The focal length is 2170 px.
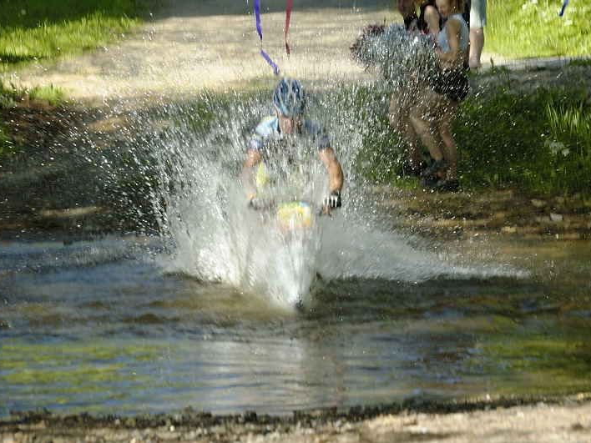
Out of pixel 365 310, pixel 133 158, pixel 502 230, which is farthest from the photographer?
pixel 133 158

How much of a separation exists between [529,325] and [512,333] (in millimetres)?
314

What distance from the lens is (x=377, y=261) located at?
15317mm

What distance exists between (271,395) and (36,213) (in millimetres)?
9081

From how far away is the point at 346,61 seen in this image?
29.5 m

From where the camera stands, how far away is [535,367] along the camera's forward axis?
10563 mm

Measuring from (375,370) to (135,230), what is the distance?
23.9 feet

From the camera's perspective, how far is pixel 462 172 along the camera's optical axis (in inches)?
791

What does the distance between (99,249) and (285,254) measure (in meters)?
2.90

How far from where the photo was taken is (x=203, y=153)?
22366mm

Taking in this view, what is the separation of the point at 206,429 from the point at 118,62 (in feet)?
70.5

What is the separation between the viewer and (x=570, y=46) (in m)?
28.5

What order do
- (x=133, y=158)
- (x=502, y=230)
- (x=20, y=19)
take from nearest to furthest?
(x=502, y=230) → (x=133, y=158) → (x=20, y=19)

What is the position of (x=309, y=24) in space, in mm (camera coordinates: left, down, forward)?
(-233, -3330, 36624)

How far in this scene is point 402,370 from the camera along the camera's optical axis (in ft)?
34.7

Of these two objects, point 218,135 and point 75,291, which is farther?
point 218,135

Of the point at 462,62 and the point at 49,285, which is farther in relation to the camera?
the point at 462,62

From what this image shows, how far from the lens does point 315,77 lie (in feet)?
89.8

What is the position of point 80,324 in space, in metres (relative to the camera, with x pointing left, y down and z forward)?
(1.24, 0.59, 12.48)

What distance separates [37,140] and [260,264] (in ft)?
30.0

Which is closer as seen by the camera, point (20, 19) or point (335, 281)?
point (335, 281)

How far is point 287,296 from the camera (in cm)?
1343

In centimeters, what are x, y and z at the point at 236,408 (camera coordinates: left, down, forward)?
(26, 82, 946)
